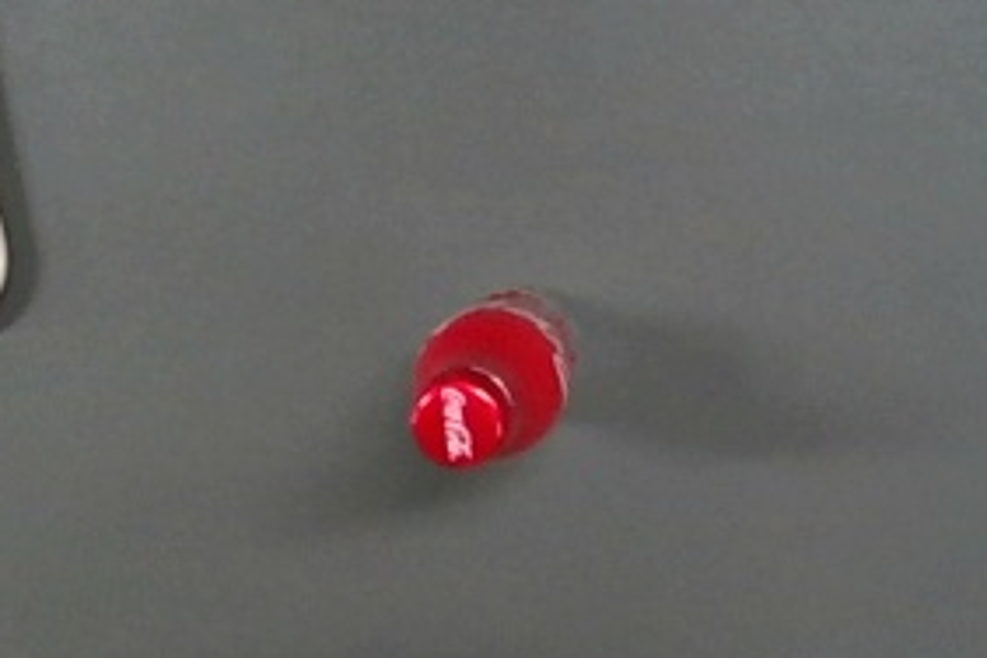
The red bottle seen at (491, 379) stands 7.1 in high.
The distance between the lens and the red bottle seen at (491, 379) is 16.0 in.
